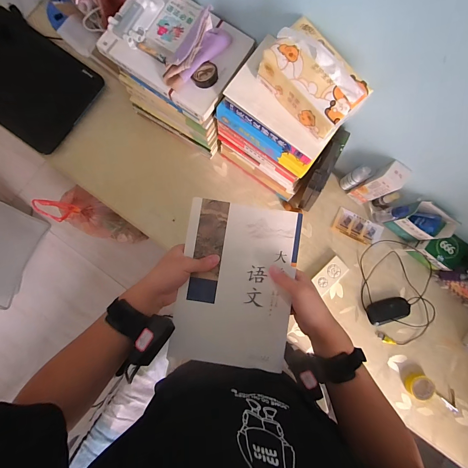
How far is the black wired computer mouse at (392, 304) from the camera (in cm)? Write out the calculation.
Opposite edges: (395, 240), (395, 345)
True size ≈ 26.5 cm
Size in the image = 345 - 240 = 105 px
Focal length ≈ 270 px
Distance from the camera = focal length × true size / size in the image = 270 × 26.5 / 105 = 68.1 cm
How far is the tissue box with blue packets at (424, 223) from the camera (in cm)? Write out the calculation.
Opposite edges: (385, 227), (456, 220)
True size ≈ 17.0 cm
Size in the image = √((456 - 385)² + (227 - 220)²) = 71 px
Distance from the camera = focal length × true size / size in the image = 270 × 17.0 / 71 = 64.6 cm
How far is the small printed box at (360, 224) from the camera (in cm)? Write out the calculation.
Opposite edges: (335, 217), (380, 238)
True size ≈ 13.3 cm
Size in the image = √((380 - 335)² + (238 - 217)²) = 50 px
Distance from the camera = focal length × true size / size in the image = 270 × 13.3 / 50 = 71.8 cm
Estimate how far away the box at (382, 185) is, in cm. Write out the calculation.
Opposite edges: (356, 202), (407, 167)
True size ≈ 14.4 cm
Size in the image = √((407 - 356)² + (202 - 167)²) = 62 px
Distance from the camera = focal length × true size / size in the image = 270 × 14.4 / 62 = 62.7 cm
